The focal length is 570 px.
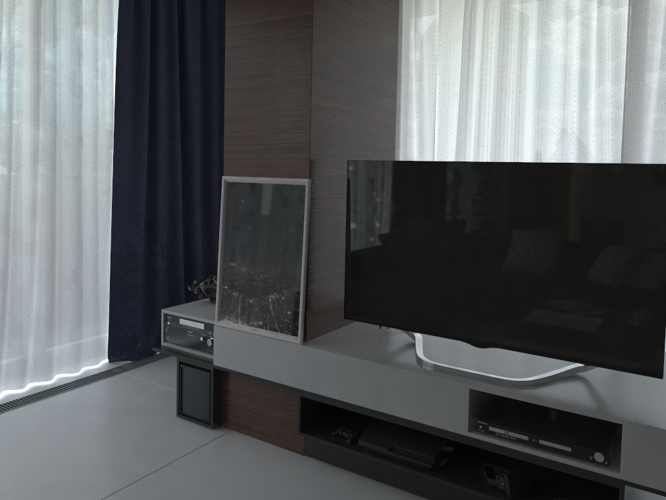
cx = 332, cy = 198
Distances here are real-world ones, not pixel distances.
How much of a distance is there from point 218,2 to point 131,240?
188 cm

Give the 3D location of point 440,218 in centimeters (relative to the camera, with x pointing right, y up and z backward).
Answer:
(43, -8, -228)

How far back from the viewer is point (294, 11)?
8.06 feet

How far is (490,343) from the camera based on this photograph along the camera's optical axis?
7.17ft

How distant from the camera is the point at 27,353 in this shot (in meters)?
3.15

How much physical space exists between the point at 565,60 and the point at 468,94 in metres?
0.58

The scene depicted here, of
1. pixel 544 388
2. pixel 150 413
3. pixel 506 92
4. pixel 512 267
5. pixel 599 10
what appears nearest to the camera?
pixel 544 388

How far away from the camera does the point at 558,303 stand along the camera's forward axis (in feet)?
6.72

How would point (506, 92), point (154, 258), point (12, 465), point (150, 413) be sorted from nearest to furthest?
point (12, 465) → point (150, 413) → point (506, 92) → point (154, 258)

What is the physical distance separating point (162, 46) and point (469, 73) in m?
2.01

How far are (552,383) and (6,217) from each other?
9.02ft

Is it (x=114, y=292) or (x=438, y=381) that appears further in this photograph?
(x=114, y=292)

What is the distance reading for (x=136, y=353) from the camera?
12.3 ft

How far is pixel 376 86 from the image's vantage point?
114 inches

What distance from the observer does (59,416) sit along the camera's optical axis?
9.32ft

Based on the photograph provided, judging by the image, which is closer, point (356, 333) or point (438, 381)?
point (438, 381)

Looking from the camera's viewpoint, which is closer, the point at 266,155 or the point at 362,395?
the point at 362,395

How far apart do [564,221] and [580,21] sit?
67.3 inches

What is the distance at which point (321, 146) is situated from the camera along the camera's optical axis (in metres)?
2.51

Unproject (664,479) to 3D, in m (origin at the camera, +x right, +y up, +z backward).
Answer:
(0.98, -0.83, -1.70)

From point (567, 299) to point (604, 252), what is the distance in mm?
208

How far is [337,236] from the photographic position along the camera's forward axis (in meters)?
2.65

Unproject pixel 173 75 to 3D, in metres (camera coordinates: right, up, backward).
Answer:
(-1.08, 0.83, -3.88)
